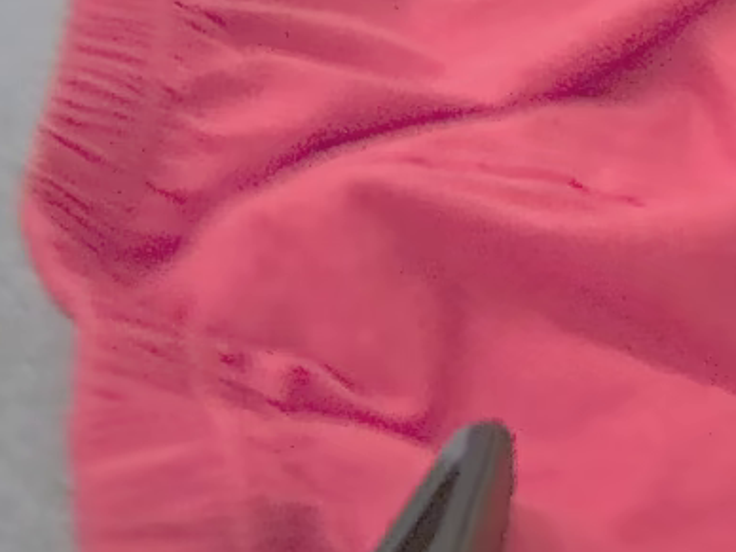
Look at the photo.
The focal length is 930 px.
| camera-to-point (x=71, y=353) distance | 183 mm |
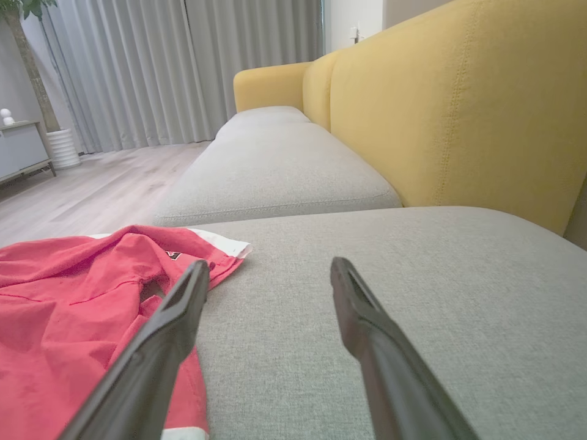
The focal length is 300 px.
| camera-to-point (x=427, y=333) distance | 236 mm |
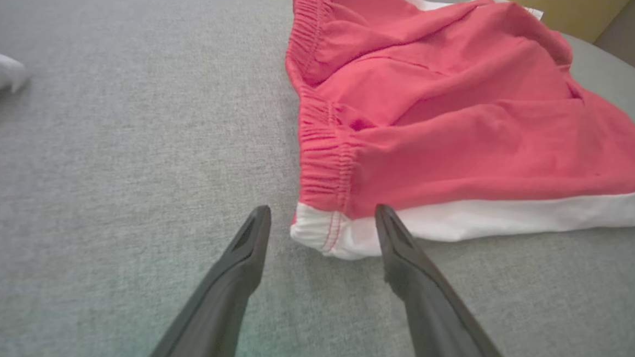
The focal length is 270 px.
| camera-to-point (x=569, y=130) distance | 170 mm |
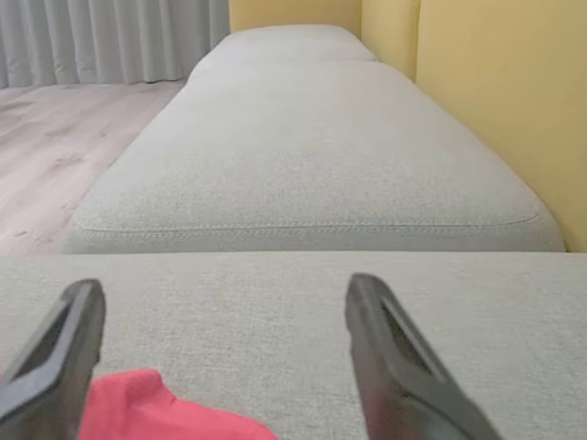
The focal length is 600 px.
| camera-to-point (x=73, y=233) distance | 658 mm |
